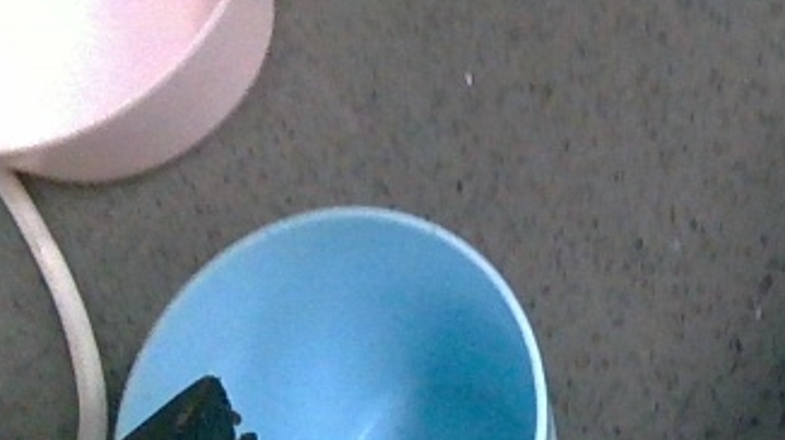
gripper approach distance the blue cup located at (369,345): 10 centimeters
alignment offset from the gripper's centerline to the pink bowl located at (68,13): left 16 centimeters, then down 4 centimeters
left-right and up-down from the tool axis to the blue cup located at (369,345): left 5 centimeters, then down 7 centimeters
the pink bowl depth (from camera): 32 centimeters
